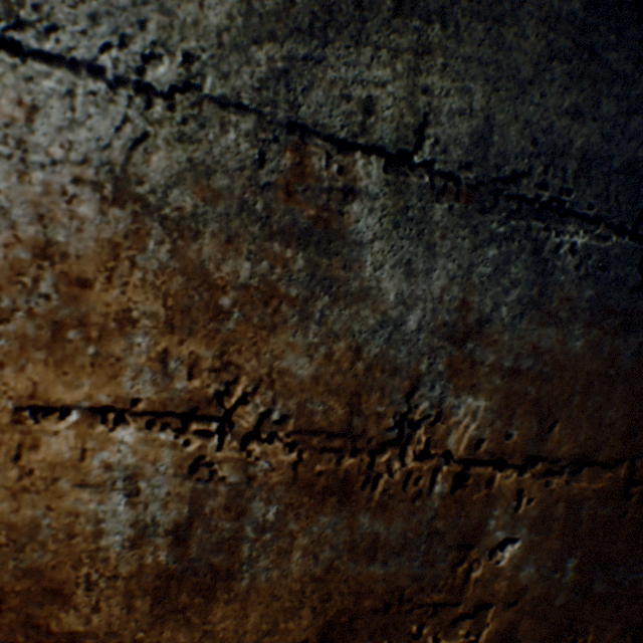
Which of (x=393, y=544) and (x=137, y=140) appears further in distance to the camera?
(x=393, y=544)

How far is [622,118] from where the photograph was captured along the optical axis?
0.41 m

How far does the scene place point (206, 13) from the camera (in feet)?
1.03

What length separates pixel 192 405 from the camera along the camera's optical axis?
1.16 ft

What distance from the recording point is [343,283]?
14.6 inches

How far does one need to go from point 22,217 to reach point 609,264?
69 centimetres

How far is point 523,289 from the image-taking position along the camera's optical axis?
1.36 feet

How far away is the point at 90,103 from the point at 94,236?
123 millimetres

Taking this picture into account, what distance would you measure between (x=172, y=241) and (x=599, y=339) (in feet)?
1.85

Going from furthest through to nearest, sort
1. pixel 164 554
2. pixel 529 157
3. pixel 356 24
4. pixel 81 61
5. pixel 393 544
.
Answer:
pixel 393 544 > pixel 529 157 > pixel 164 554 > pixel 356 24 > pixel 81 61

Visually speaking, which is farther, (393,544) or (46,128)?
(393,544)

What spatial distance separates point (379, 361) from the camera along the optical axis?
389 mm

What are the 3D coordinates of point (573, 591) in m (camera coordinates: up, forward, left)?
(-0.41, 0.49, -0.39)

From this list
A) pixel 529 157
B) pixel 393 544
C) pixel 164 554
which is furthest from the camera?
pixel 393 544

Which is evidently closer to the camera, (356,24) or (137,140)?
(137,140)

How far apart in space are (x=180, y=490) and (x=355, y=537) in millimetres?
224

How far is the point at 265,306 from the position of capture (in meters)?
0.36

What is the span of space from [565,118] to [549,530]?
1.85ft

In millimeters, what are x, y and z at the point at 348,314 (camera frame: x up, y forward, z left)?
(8, 375, -31)

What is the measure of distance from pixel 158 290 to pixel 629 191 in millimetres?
605

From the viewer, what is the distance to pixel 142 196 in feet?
1.05

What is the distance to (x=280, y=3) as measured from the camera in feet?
1.07

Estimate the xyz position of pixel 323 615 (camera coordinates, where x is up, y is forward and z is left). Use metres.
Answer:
(-0.38, 0.42, 0.00)
